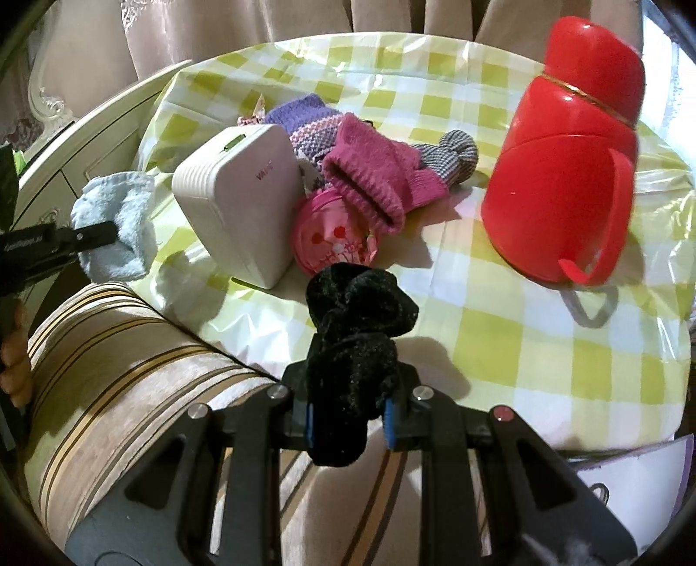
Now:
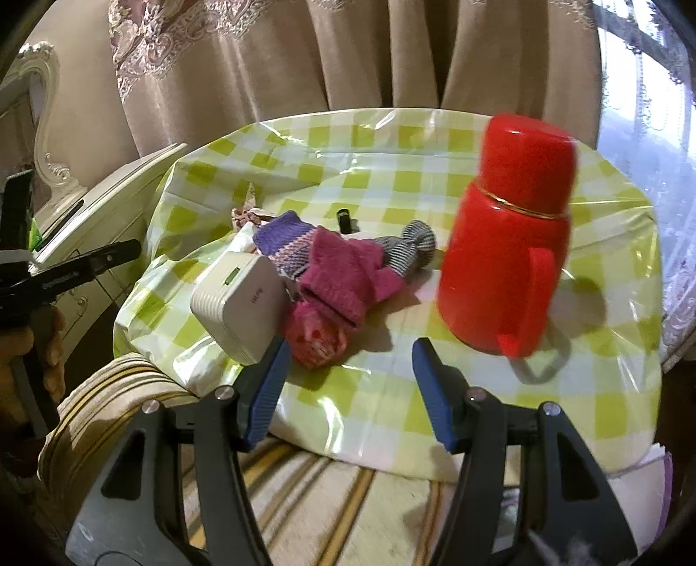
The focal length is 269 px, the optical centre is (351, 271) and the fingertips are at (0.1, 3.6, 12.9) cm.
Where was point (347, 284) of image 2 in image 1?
[382, 174]
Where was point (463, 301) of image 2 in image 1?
[521, 213]
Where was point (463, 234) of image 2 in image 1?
[530, 127]
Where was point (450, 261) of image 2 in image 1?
[507, 163]
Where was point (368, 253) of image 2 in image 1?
[404, 152]
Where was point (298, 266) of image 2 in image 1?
[321, 148]
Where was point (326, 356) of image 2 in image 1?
[349, 264]
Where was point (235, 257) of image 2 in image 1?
[241, 128]
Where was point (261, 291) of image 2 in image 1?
[270, 167]
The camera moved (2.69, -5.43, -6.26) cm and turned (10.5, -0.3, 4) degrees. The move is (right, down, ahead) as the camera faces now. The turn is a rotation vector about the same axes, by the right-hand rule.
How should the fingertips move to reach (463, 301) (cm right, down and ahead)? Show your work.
Same point in image 1: (521, 213)
Lens distortion: too large to triangulate
Estimated depth ≈ 24.6 cm
Right of the camera ≈ 11.0 cm
Down from the camera ≈ 2.9 cm
From the fingertips = (right, down, depth) - fingertips = (11.0, 2.9, 24.6) - (0.1, 3.6, 12.9) = (10.9, -0.7, 11.7) cm
Would the fingertips close on that exact spot? no
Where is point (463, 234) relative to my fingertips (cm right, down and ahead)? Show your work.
Same point in image 1: (530, 127)
Lens distortion: too large to triangulate
Estimated depth ≈ 22.6 cm
Right of the camera ≈ 10.1 cm
Down from the camera ≈ -3.4 cm
From the fingertips = (right, down, depth) - fingertips = (10.1, -3.4, 22.6) - (0.1, 3.6, 12.9) = (10.0, -7.0, 9.7) cm
Would the fingertips close on that exact spot? no
